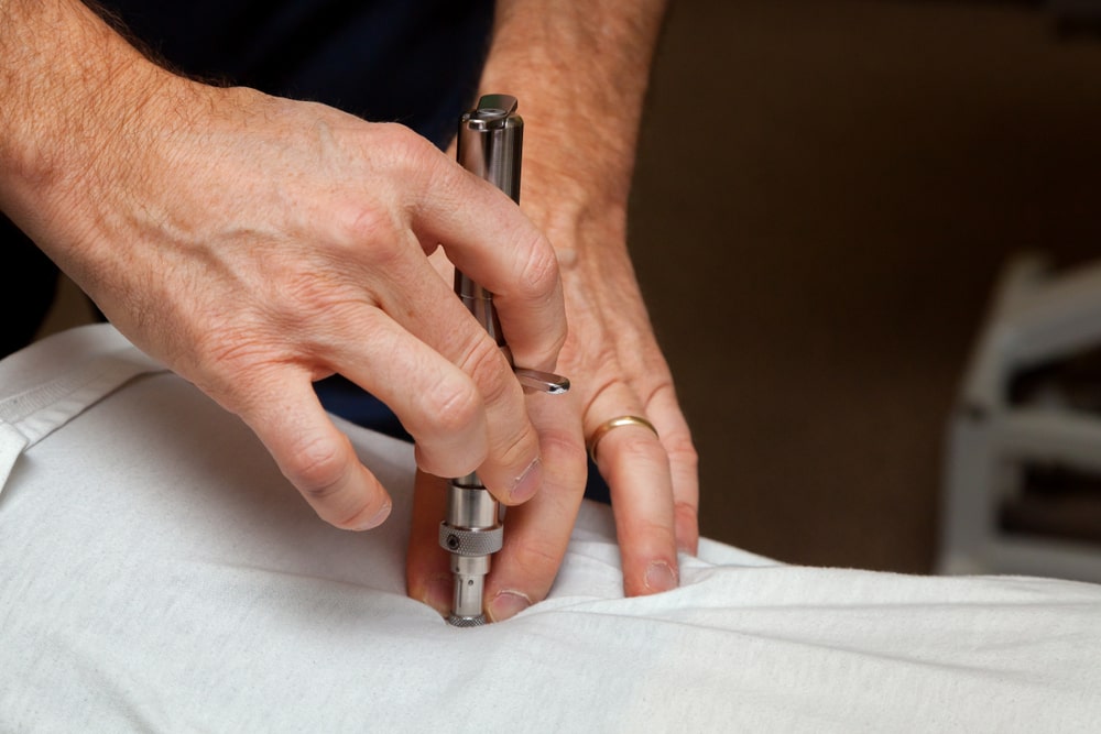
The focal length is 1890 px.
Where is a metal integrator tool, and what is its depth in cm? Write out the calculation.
Pixel: (470, 495)
Endpoints: (470, 623), (501, 95)
Span in pixels = sqrt((501 - 470)**2 + (623 - 95)**2) = 529 px
True span ~ 18.0 cm
Depth = focal length * true span / span in pixels = 1890 * 18.0 / 529 = 64.3 cm
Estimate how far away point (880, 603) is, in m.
0.643
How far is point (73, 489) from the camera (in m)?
0.624
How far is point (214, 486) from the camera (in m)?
0.653
